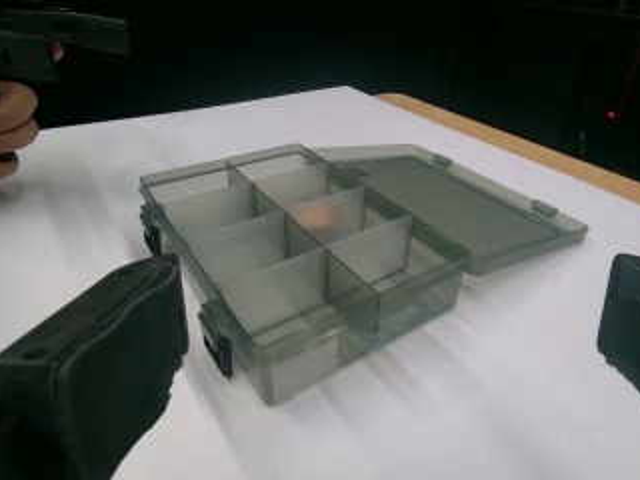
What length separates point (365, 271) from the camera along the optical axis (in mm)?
265

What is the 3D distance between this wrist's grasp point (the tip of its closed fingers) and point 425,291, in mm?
117

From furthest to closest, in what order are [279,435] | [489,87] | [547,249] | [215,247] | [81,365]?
[489,87]
[547,249]
[215,247]
[279,435]
[81,365]

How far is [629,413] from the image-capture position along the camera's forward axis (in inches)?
7.84

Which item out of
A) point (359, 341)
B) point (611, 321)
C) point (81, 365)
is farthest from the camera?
point (359, 341)

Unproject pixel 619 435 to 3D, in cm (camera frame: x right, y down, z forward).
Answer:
(13.9, 9.1, 19.0)

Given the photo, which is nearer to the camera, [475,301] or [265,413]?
[265,413]

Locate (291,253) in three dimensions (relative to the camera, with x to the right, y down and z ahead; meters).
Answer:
(-0.018, 0.008, 0.285)

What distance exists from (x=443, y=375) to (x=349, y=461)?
6.8 centimetres

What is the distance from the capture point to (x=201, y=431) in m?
0.198

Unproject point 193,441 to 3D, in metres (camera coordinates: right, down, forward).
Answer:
(-0.055, 0.088, 0.194)

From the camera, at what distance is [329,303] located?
0.259 meters

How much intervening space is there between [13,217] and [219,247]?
0.205 metres

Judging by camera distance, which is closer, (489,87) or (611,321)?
(611,321)

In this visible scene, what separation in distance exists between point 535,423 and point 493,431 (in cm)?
2.2

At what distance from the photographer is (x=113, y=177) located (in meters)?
0.417

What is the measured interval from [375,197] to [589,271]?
162mm

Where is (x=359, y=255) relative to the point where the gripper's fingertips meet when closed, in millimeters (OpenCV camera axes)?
(5, 2, 145)

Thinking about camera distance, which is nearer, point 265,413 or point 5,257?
point 265,413

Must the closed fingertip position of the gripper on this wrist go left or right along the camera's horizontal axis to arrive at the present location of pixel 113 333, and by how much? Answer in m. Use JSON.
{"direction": "left", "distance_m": 0.048}

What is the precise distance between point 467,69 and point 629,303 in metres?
1.483

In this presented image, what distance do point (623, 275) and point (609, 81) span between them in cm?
161.2

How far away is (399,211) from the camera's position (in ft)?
0.908

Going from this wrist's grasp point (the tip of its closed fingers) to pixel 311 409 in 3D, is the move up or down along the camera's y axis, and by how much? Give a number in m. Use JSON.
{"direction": "down", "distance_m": 0.073}

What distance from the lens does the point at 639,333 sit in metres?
0.073

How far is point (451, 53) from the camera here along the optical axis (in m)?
1.379

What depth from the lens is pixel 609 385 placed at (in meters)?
0.212
